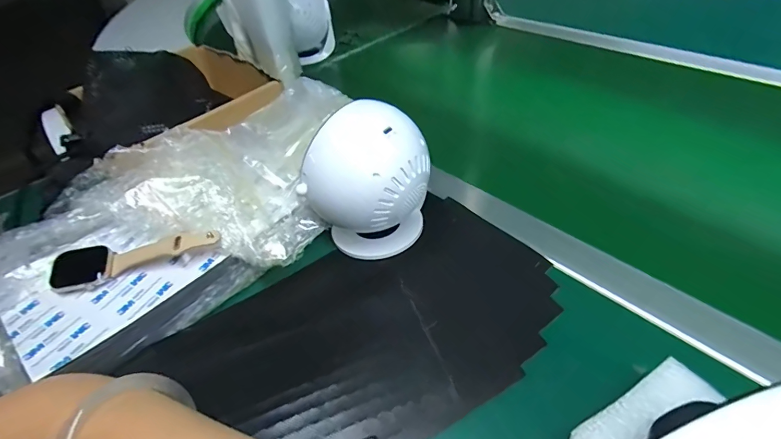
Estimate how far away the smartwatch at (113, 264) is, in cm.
32.8
